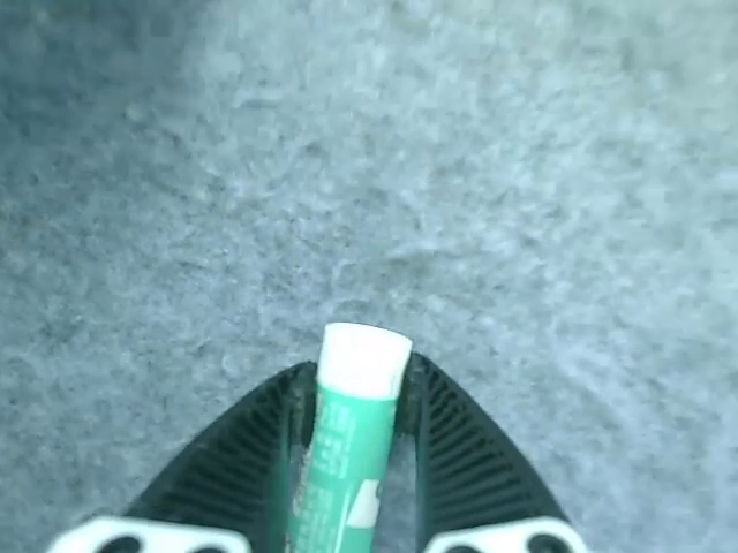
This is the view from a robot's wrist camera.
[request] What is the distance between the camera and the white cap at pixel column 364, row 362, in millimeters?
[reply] 115 mm
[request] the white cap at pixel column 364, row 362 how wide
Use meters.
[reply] 0.020 m
